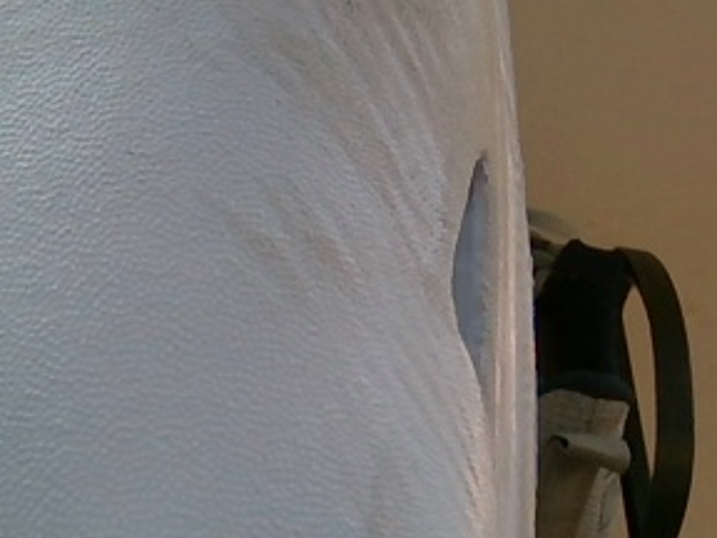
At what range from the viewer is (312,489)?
2.68 inches

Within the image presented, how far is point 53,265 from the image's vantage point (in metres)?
0.072

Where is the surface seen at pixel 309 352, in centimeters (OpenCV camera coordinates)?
(-0.3, 0.6, 7.3)

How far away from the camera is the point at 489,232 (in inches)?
3.54

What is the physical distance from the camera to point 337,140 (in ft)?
0.267

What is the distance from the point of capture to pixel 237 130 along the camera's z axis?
7.8cm

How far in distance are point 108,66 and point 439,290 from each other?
3.1cm

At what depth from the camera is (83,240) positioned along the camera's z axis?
0.073 m

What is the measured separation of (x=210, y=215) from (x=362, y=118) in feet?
0.053

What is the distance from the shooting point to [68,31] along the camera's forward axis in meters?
0.081

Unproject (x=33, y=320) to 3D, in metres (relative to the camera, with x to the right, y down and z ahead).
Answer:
(-0.023, 0.004, 0.071)

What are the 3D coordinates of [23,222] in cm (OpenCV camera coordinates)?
(-2.4, -0.3, 7.4)

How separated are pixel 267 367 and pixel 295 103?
0.073 ft

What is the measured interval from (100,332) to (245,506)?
16mm

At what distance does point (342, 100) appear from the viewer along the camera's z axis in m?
0.083

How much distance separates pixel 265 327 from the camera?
72mm
